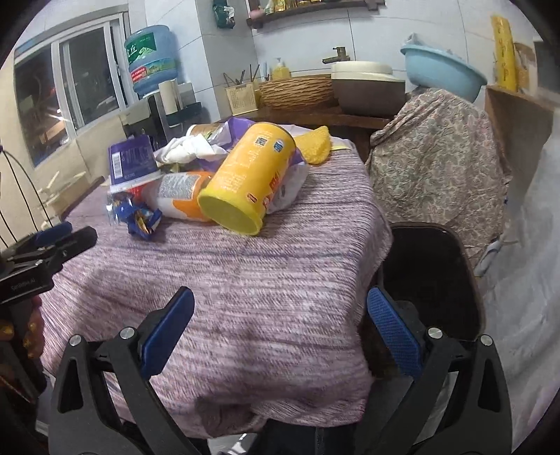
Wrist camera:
### the can seen at (238, 195) how wide
about 61 mm

### The purple striped cloth vs the can seen at (238, 195), which is nearer the lens?
the purple striped cloth

